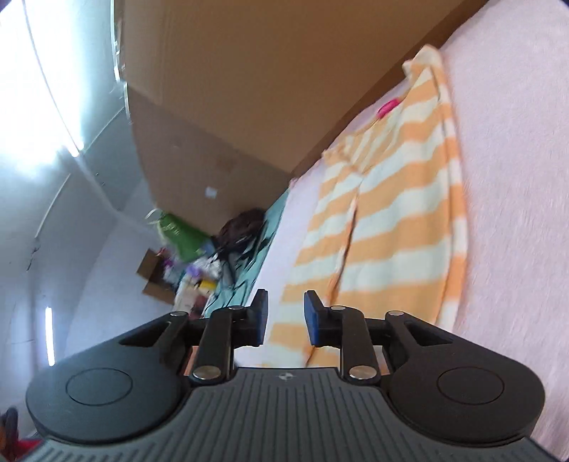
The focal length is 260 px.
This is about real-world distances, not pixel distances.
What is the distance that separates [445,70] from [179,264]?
1.811 meters

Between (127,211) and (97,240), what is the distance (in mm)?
544

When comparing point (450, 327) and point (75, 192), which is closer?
point (450, 327)

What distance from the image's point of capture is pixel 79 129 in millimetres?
1097

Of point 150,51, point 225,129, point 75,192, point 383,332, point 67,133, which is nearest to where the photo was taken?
point 383,332

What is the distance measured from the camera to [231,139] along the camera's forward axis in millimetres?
594

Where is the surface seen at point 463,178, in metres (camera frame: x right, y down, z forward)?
(0.124, -0.037, 0.157)

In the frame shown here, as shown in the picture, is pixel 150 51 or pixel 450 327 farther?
pixel 150 51

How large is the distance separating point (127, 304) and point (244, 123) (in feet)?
7.988

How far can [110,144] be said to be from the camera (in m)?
1.662

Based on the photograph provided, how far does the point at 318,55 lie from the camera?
13.74 inches

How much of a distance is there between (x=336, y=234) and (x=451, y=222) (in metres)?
0.154

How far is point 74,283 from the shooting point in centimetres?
194.2

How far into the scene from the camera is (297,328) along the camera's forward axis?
0.916 ft

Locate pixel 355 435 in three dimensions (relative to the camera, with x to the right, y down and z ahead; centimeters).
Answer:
(1.2, 3.6, 3.6)

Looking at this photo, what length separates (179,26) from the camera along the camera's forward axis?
34.0cm

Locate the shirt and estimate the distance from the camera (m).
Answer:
(387, 220), 0.211 m

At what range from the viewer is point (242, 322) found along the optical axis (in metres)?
0.093
